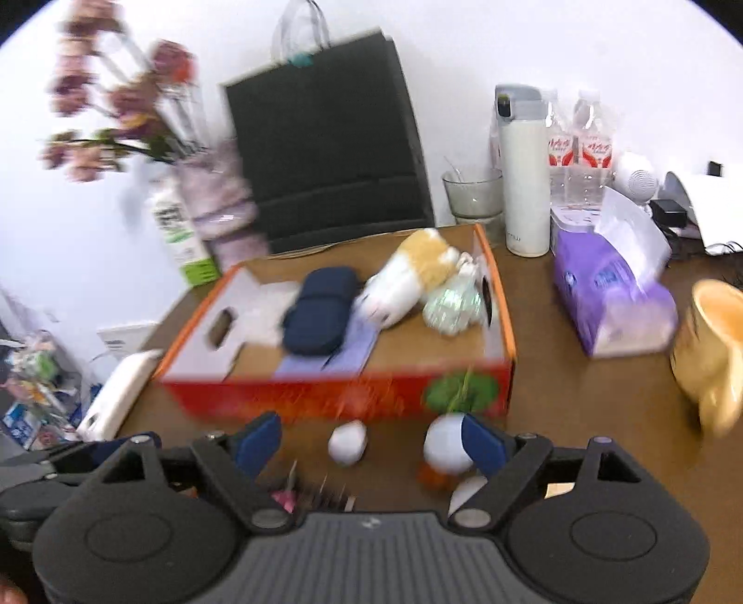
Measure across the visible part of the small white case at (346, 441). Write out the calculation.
True size ≈ 2.8 cm
Endpoints: (331, 434), (364, 450)
Size in pixels = sqrt((364 - 331)^2 + (450 - 434)^2) = 37 px
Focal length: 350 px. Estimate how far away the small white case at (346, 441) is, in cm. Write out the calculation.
Distance from the camera = focal length * true size / size in pixels = 350 * 2.8 / 37 = 26.5 cm
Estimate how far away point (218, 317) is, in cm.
39.6
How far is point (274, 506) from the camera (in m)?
0.059
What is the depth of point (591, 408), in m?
0.242
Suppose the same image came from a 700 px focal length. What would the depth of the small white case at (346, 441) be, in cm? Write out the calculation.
Distance from the camera = focal length * true size / size in pixels = 700 * 2.8 / 37 = 53.0 cm
